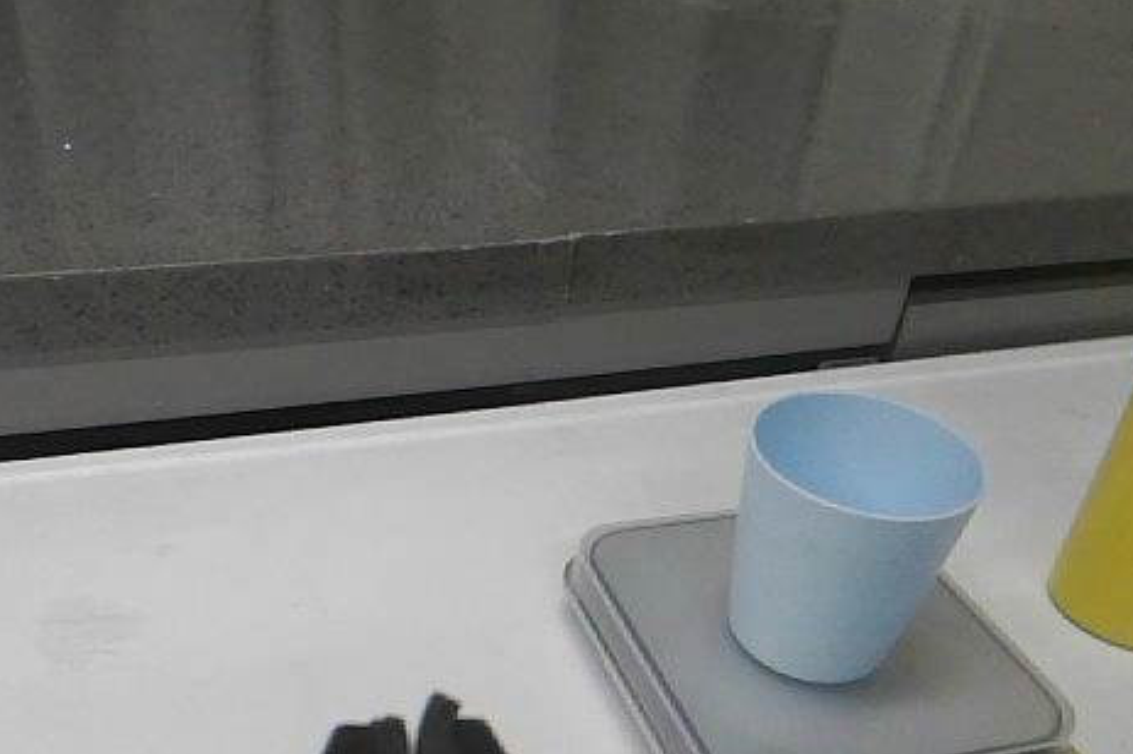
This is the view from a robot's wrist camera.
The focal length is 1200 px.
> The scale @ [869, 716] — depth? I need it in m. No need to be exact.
~0.41 m
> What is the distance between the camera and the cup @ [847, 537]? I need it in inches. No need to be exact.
~15 in
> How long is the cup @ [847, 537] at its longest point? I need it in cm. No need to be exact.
~10 cm
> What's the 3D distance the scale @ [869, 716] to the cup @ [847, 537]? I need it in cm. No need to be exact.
~8 cm
